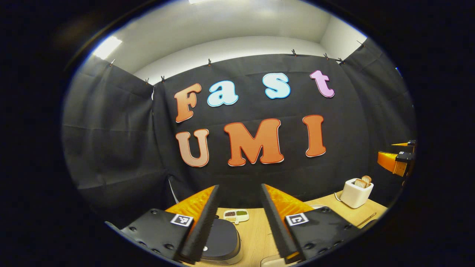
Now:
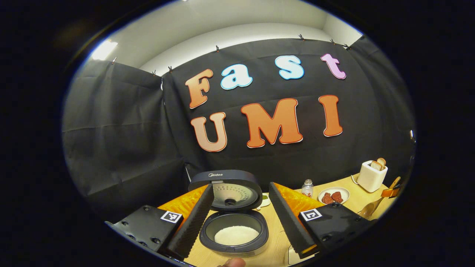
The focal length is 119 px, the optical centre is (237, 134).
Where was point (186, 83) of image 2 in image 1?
[175, 96]
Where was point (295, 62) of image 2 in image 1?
[283, 80]
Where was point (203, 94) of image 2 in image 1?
[189, 109]
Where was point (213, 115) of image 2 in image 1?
[197, 131]
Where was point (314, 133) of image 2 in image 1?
[296, 153]
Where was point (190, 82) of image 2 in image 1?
[179, 96]
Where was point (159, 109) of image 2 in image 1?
[147, 119]
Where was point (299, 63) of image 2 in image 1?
[286, 82]
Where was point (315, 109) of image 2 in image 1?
[298, 130]
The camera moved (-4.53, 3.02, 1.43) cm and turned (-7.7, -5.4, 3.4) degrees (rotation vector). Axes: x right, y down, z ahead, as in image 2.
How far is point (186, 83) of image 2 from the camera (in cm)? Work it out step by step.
Match in image 1: (175, 96)
Lens distortion: too large to triangulate
Depth by eye ≈ 90.0 cm
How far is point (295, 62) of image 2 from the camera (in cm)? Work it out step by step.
Match in image 1: (283, 80)
Lens distortion: too large to triangulate
Depth by eye ≈ 60.3 cm
